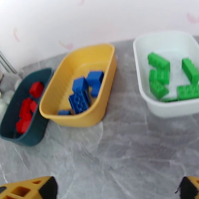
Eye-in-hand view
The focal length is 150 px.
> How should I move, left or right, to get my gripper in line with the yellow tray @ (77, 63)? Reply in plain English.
From the hand's current position, the yellow tray @ (77, 63) is to the left.
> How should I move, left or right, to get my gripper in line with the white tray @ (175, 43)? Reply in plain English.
From the hand's current position, the white tray @ (175, 43) is to the right.
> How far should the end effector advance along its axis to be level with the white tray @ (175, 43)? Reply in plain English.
Along where the gripper points, the separation between its tips and the white tray @ (175, 43) is 368 mm.
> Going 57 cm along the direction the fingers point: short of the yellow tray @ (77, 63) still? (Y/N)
N
